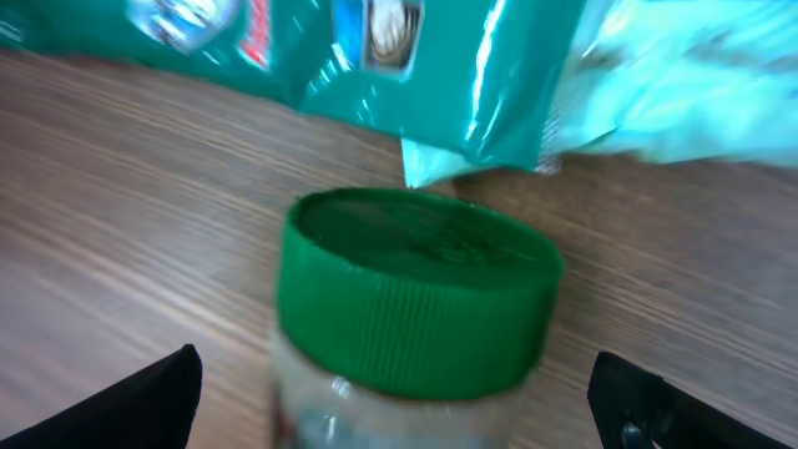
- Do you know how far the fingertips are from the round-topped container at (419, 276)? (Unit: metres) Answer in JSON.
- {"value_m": 0.036}
